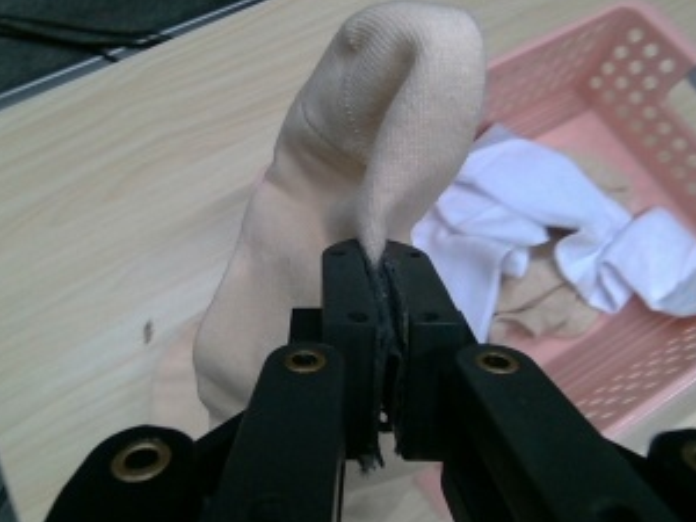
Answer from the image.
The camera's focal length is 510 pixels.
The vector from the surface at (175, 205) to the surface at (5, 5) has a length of 50 inches.
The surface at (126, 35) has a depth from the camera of 47 inches.
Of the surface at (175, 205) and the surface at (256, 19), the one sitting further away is the surface at (256, 19).
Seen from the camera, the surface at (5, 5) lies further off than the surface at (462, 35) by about 44 inches.
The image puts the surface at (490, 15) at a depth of 17 inches.
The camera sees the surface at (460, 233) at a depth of 13 inches.
